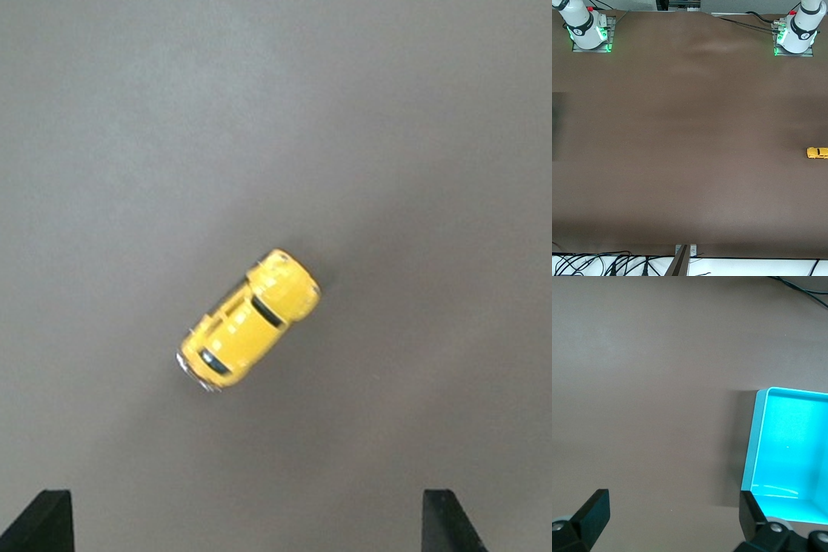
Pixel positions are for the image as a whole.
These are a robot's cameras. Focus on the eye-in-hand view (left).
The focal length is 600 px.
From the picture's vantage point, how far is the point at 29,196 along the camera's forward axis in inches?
15.97

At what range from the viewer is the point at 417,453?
1.505 feet

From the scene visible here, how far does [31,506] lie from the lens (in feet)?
0.465

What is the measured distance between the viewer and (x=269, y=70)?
0.402m

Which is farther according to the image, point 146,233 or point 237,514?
point 237,514

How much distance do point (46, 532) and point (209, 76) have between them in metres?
0.327

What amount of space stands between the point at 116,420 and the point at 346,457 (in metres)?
0.175

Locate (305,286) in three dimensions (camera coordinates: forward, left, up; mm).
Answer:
(408, -20, -7)

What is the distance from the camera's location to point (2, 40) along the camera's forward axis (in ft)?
1.271

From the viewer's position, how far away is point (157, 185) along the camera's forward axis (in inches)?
16.16

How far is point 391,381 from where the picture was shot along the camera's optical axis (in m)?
0.447

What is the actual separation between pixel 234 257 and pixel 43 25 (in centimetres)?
19.6

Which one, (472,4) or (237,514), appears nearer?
(472,4)

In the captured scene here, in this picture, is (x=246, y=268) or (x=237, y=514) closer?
(x=246, y=268)

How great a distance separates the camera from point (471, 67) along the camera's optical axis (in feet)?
1.349

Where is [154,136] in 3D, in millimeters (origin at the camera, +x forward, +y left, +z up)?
(405, 82, 95)

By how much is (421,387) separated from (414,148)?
17.7cm
